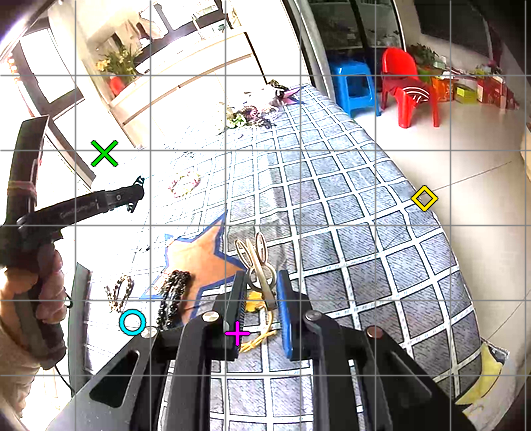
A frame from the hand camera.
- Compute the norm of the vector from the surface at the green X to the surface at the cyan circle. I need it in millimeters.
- ~1624 millimeters
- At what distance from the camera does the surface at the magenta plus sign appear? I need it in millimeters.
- The surface at the magenta plus sign sits about 68 millimeters away.
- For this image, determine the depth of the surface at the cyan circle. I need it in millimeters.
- Somewhere near 204 millimeters.
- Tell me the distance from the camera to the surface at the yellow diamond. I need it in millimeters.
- I'd say 743 millimeters.
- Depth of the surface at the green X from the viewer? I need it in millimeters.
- Its depth is about 1198 millimeters.
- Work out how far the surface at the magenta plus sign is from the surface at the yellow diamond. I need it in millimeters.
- My estimate is 1065 millimeters.
